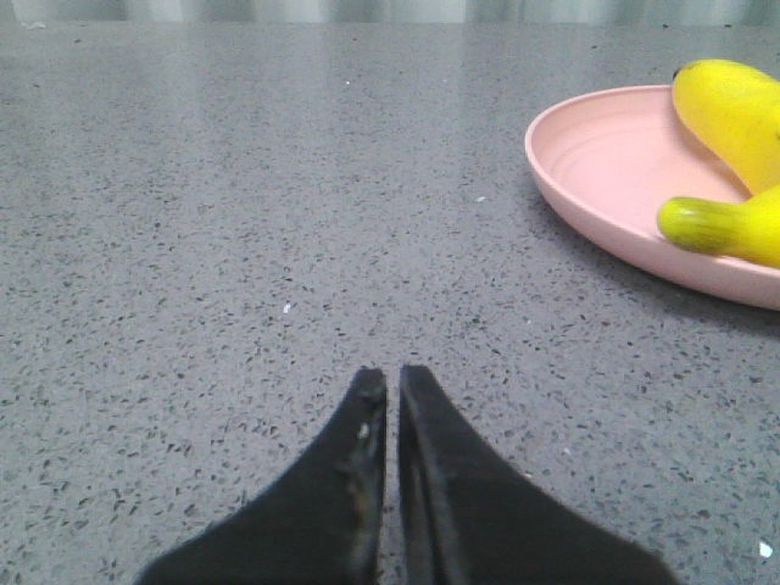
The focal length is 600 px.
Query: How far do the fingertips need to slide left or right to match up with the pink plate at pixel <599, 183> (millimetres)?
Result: Right 105 millimetres
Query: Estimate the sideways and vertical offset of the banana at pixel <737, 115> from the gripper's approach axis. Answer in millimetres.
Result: Right 160 millimetres and up 40 millimetres
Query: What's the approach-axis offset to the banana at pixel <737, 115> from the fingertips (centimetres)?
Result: About 18.2 centimetres
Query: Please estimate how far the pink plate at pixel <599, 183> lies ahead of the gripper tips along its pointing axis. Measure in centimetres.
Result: About 19.2 centimetres
